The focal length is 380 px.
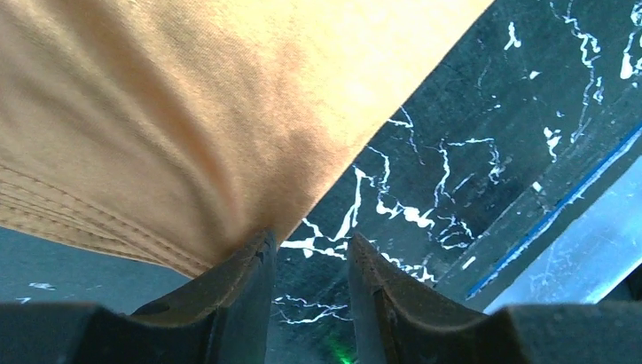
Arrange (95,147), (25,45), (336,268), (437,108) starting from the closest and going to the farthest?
(25,45) < (95,147) < (437,108) < (336,268)

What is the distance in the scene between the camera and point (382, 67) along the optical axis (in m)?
0.147

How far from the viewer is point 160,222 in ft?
0.431

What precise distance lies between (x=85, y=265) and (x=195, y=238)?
3.9 cm

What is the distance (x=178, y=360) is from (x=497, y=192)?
0.248 m

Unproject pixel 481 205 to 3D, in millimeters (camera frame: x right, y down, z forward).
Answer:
(106, 16, 256)

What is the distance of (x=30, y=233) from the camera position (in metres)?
0.113

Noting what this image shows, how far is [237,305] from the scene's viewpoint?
3.06 inches

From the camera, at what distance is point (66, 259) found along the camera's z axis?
0.129 m

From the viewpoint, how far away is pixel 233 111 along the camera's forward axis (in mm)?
127

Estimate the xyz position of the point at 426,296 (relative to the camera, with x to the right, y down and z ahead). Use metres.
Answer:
(0.023, 0.025, 0.082)

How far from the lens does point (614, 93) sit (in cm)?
26.1

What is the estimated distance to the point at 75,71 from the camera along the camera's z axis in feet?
0.318

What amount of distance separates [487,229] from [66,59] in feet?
0.890

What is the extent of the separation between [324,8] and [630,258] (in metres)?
0.726

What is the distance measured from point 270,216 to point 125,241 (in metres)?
0.053

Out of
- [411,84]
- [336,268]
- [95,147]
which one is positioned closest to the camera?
[95,147]

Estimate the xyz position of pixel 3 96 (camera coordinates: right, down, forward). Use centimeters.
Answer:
(-7.8, -2.1, 9.2)

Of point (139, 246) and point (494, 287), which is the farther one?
point (494, 287)

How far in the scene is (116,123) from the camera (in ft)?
0.356

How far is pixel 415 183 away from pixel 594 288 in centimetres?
58.6

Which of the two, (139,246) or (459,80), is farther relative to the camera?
(459,80)

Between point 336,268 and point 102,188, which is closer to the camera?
point 102,188
